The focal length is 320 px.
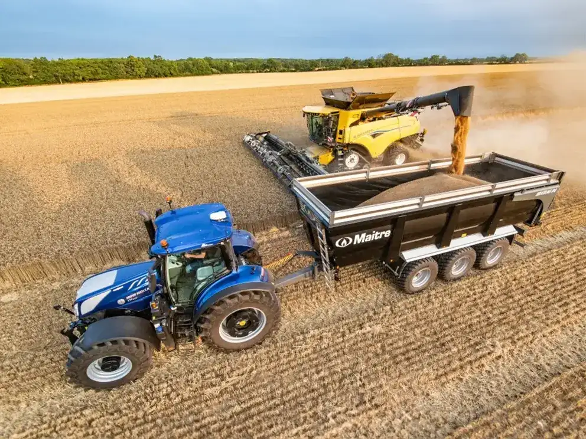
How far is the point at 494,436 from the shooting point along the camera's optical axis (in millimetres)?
3275

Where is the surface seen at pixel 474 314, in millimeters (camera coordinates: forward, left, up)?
(4688, -2657, -1387)

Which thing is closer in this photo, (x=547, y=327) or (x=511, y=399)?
(x=511, y=399)

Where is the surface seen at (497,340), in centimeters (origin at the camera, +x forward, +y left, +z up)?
(428, -273, -161)

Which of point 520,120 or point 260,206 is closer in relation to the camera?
point 260,206

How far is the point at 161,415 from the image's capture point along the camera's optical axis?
3566mm

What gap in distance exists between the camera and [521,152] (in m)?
11.2

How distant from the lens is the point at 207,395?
3750 millimetres

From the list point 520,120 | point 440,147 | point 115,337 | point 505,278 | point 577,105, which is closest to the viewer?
point 115,337

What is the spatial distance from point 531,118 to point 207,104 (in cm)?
1927

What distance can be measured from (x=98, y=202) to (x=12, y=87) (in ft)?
114

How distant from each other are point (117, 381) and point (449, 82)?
2899cm

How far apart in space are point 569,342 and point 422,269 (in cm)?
199

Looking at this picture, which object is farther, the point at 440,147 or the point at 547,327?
the point at 440,147

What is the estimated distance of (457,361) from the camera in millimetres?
4016

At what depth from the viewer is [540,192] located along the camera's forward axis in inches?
201

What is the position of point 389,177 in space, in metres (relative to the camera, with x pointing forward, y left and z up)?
(5.93, -1.79, 0.78)

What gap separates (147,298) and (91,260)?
9.19 ft

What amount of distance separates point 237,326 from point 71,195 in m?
6.95

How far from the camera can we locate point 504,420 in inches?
134

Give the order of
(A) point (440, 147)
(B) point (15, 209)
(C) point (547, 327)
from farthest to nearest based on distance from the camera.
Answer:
(A) point (440, 147) > (B) point (15, 209) > (C) point (547, 327)

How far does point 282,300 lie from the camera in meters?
5.05

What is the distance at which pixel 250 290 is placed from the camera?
3773mm
